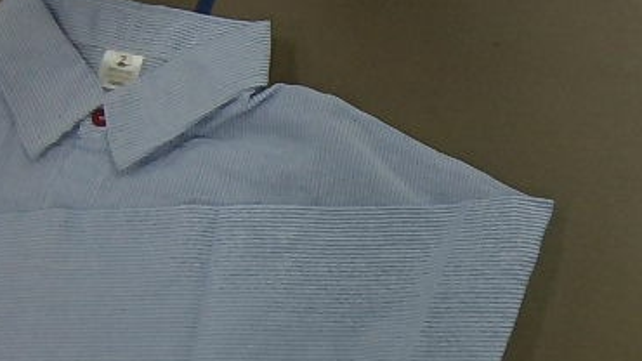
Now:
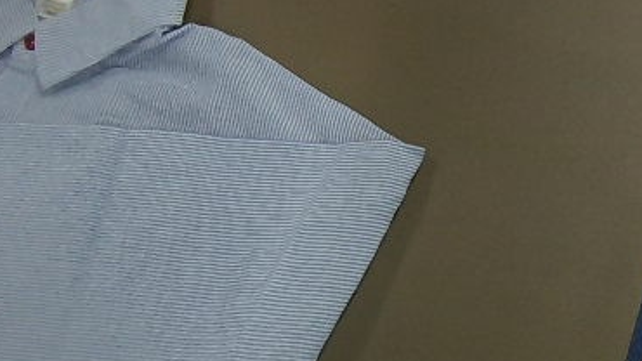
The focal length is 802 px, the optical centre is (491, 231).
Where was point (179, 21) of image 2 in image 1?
[265, 82]
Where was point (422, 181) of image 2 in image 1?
[554, 236]
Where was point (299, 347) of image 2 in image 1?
out of view
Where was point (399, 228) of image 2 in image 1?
[534, 290]
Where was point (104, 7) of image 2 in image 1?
[178, 72]
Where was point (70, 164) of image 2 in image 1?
[160, 249]
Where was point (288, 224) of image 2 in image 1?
[412, 297]
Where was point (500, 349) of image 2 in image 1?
out of view
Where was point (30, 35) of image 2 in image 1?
[98, 110]
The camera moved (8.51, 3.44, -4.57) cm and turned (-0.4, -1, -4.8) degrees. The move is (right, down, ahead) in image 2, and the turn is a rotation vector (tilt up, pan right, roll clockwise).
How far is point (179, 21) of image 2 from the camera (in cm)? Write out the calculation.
Match in image 1: (265, 82)
Lens distortion: small
With the camera's turn undone = (265, 82) rotated by (0.4, 1, 4.8) degrees = (293, 59)
Disparity in x = 293 − 179 = 114 px
Pixels from centre = 293 − 491 = -198 px
Depth = (focal length × move right − pixels from centre × move ahead) ÷ disparity = (802 × 8.51 − (-198) × (-4.57)) ÷ 114 = (6825.02 − 904.86) ÷ 114 = 5920.16 ÷ 114 = 51.9 cm
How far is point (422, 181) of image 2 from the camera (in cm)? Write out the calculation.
Match in image 1: (554, 236)
Lens distortion: small
With the camera's turn undone = (554, 236) rotated by (0.4, 1, 4.8) degrees = (568, 236)
Disparity in x = 568 − 422 = 146 px
Pixels from centre = 568 − 491 = 77 px
Depth = (focal length × move right − pixels from centre × move ahead) ÷ disparity = (802 × 8.51 − 77 × (-4.57)) ÷ 146 = (6825.02 − (-351.89)) ÷ 146 = 7176.91 ÷ 146 = 49.2 cm
